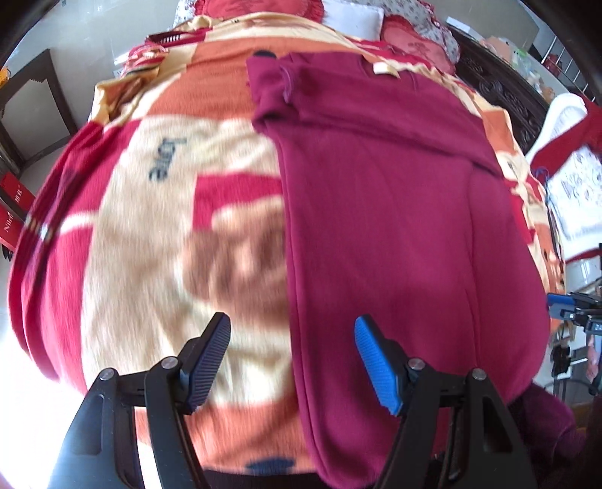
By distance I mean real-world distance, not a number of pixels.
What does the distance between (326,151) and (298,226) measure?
88 mm

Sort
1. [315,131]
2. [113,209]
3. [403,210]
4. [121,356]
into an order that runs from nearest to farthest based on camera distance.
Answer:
[121,356]
[113,209]
[403,210]
[315,131]

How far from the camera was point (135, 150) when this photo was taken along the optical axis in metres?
0.16

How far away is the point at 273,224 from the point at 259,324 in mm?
73

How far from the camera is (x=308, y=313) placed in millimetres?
135

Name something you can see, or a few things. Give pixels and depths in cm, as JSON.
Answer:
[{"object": "maroon garment", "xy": [384, 210], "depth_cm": 17.7}, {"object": "patterned blanket", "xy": [150, 233], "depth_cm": 14.8}]

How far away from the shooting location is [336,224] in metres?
0.16

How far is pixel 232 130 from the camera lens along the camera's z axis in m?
0.20

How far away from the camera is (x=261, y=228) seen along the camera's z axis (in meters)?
0.17

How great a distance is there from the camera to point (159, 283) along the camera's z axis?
5.36 inches

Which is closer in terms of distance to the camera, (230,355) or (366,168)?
(230,355)

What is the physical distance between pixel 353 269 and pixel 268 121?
0.525 ft

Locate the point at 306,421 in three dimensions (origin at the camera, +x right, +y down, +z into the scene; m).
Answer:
(0.009, 0.097, 0.111)

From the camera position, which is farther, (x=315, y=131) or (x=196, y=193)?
(x=315, y=131)

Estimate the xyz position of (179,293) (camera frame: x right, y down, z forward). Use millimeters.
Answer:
(-73, 24, 138)

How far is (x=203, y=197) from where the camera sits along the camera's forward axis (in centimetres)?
16.7

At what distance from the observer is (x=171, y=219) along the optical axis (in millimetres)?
157

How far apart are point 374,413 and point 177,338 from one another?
13.1 centimetres
